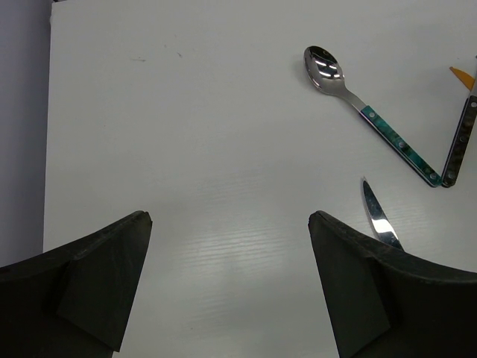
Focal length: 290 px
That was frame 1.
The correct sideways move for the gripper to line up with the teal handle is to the right.
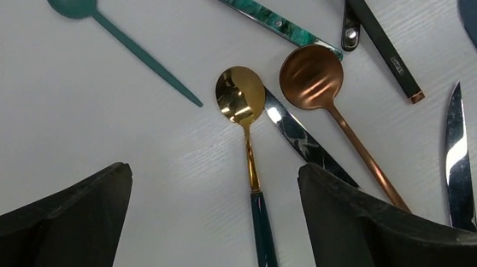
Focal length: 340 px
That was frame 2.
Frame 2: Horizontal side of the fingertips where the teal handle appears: left
